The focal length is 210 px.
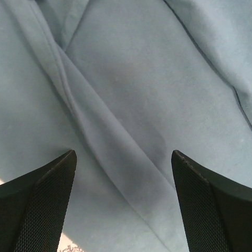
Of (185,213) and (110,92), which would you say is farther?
(110,92)

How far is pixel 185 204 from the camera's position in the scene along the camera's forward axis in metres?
0.115

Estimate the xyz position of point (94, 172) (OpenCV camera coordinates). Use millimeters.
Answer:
(-25, 37, 162)

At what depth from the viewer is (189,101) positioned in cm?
15.8

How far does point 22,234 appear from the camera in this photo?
0.239 ft

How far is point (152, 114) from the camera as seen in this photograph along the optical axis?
0.515ft

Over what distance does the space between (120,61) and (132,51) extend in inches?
0.43

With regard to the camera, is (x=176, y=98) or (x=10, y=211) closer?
(x=10, y=211)

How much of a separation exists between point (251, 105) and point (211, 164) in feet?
0.188

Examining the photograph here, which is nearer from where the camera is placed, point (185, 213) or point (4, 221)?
point (4, 221)

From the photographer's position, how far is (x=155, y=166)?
6.57 inches

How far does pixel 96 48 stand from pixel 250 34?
0.374 ft

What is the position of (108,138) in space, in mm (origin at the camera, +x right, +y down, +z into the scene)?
(-13, 9, 157)

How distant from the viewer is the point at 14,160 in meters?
0.153

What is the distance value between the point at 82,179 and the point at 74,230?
0.048 metres

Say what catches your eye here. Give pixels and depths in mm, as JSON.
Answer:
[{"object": "cloth", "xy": [130, 94], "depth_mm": 152}]

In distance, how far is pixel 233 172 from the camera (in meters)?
0.177

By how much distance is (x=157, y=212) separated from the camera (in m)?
0.177
